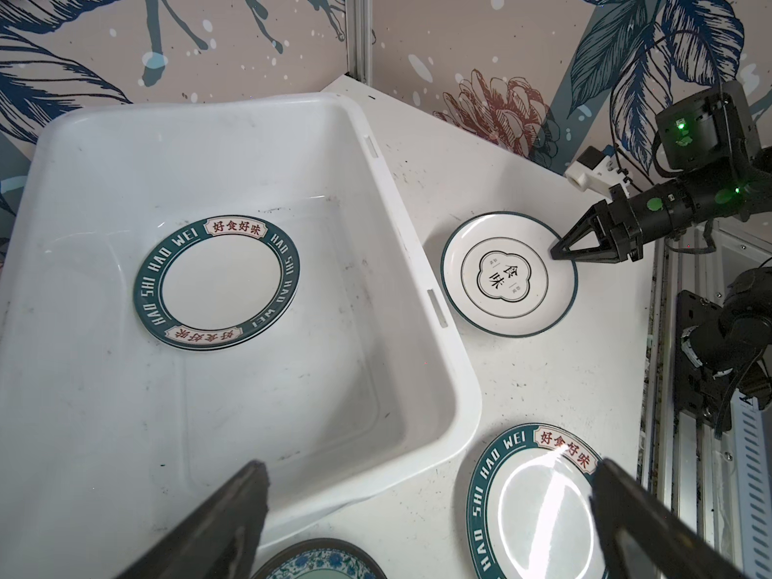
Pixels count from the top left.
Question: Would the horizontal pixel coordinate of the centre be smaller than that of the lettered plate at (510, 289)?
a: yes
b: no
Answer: a

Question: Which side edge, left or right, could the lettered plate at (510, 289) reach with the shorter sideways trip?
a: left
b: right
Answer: b

